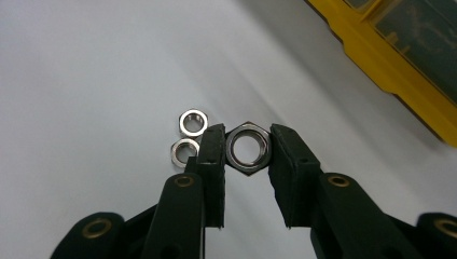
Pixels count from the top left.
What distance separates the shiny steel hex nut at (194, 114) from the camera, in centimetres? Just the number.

17.5

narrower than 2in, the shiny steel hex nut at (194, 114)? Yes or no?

Yes

